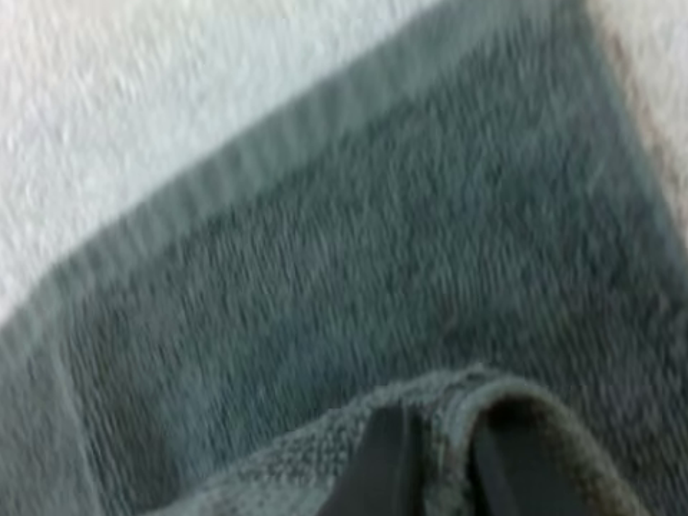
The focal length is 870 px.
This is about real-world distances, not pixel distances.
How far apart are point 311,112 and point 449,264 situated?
0.052m

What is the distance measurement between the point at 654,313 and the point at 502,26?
68 mm

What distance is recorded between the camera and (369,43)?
18.1cm

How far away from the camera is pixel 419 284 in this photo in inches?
5.61

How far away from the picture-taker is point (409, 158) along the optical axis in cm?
15.2

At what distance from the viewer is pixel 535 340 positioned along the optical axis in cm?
13.0

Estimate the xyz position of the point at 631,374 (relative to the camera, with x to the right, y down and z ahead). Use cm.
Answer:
(4.1, 1.7, 12.2)

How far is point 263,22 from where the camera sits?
19.8 cm

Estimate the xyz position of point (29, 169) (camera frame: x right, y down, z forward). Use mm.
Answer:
(-85, -24, 245)

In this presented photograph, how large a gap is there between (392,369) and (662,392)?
0.045m

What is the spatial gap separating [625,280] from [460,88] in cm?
5.5

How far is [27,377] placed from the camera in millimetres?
197

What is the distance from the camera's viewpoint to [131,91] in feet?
0.729

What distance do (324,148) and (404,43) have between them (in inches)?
1.25

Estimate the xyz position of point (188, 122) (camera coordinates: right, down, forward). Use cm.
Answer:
(-3.7, -3.2, 21.2)

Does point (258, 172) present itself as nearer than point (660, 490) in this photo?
No

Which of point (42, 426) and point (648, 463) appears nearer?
point (648, 463)

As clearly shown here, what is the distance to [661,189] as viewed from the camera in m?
0.147

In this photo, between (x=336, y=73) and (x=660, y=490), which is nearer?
(x=660, y=490)

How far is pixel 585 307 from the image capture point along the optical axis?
0.126 metres

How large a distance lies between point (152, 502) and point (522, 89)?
0.349 ft
